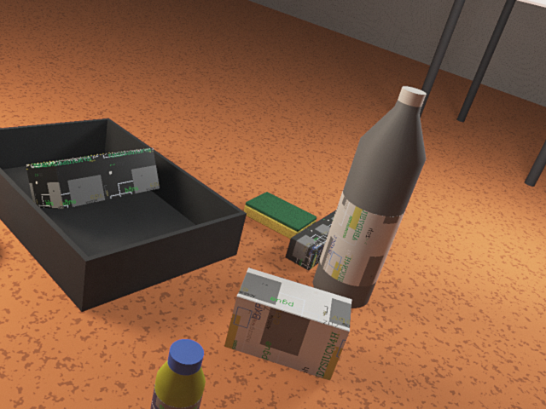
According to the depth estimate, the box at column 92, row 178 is 74.2 centimetres from the camera.
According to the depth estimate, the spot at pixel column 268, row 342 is 60.5 centimetres from the camera.
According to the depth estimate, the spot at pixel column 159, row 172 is 88.3 centimetres from the camera.
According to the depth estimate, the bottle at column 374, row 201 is 67.1 centimetres from the camera.
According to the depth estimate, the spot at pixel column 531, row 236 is 113.3 centimetres from the camera.
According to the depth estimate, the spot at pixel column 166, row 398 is 44.6 centimetres from the camera.
